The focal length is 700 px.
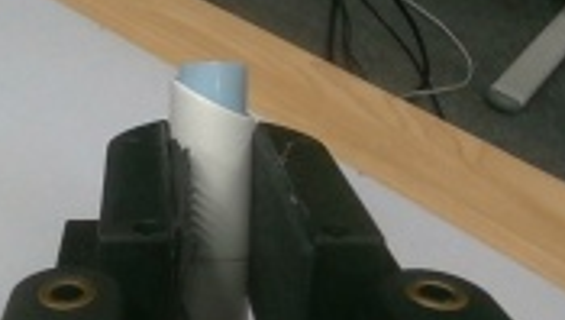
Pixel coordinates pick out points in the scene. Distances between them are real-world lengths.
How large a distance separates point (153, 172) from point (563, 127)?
1471mm

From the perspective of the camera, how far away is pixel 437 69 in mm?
1521

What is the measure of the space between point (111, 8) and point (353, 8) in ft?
3.836

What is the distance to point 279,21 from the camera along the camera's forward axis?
1561mm

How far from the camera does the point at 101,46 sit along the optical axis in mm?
452

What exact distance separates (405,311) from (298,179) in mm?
22

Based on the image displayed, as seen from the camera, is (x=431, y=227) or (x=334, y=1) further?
(x=334, y=1)

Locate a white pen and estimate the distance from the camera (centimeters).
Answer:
[217, 140], 9.1 centimeters

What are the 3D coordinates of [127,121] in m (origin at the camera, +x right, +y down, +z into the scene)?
(-0.093, -0.023, 0.411)

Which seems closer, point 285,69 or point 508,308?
point 508,308

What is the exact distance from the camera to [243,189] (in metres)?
0.095

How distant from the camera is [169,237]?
7.5 cm

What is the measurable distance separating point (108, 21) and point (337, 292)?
462 millimetres

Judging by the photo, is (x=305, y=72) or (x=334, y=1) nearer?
(x=305, y=72)

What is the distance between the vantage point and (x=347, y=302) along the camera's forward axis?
0.078 m

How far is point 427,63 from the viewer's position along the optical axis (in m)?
1.533

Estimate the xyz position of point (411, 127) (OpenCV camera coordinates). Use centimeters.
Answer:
(8.0, -2.1, 48.1)

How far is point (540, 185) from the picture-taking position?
1.520 ft
